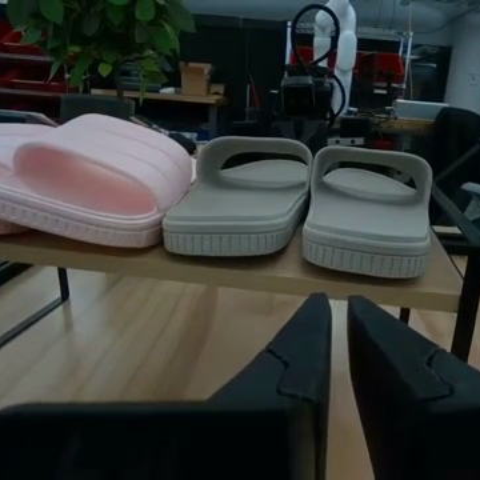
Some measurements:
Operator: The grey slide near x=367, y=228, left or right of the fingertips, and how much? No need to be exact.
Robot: Right 3 centimeters
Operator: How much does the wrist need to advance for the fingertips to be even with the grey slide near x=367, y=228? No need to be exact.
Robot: 15 centimeters
